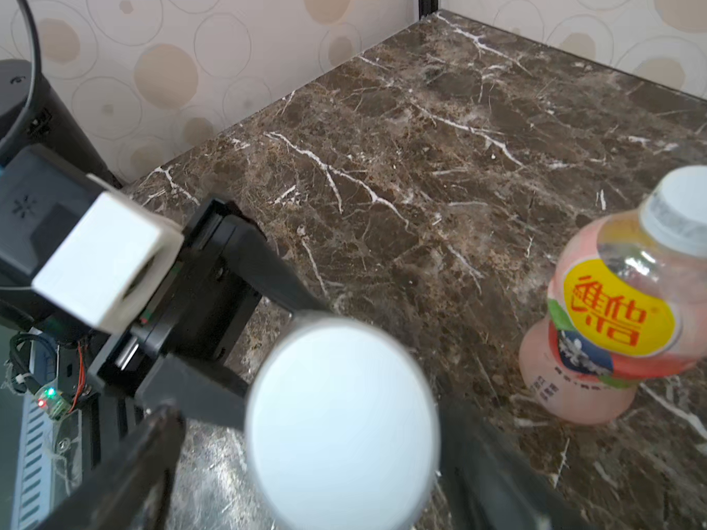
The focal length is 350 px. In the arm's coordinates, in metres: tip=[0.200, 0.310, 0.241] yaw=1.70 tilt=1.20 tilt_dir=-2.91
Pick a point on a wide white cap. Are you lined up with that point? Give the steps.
Wide white cap: pixel (342, 417)
Spot straight below the gripper: (314, 419)
Gap right in the picture ~ 0.012 m
Gap up in the picture ~ -0.008 m
Picture right, in the arm's axes = (cos(yaw), sin(yaw)) = (cos(1.70), sin(1.70)) = (-0.129, 0.992)
Picture up, in the arm's axes = (-sin(yaw), cos(yaw)) = (-0.992, -0.129)
Move = gap right * picture right + gap up * picture up = 0.012 * (-0.129, 0.992) + (-0.008) * (-0.992, -0.129) = (0.006, 0.013) m
New position = tip + move = (0.200, 0.310) + (0.006, 0.013) = (0.206, 0.323) m
Distance to move = sqrt(0.006**2 + 0.013**2) = 0.014 m
Lined up (within 0.02 m)? 0.014 < 0.02, so yes
